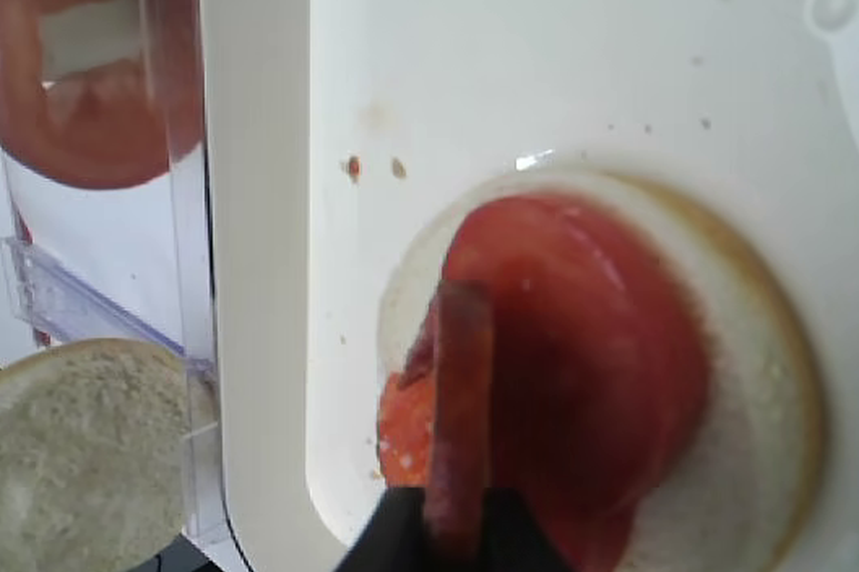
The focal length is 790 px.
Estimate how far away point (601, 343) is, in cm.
12.7
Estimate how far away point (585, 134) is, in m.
0.147
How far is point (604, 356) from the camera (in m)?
0.128
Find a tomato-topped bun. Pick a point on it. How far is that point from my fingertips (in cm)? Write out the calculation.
Where the fingertips would meet: at (454, 551), depth ≈ 11.9 cm
Tomato-topped bun: at (658, 407), depth ≈ 12.5 cm
Ahead = object depth - fingertip depth = 12.5 - 11.9 = 0.6 cm
Right of the fingertips ≈ 3.2 cm
Down from the fingertips ≈ -2.1 cm
Distance = sqrt(ahead^2 + right^2 + down^2) = sqrt(0.6^2 + 3.2^2 + (-2.1)^2) = 3.9 cm
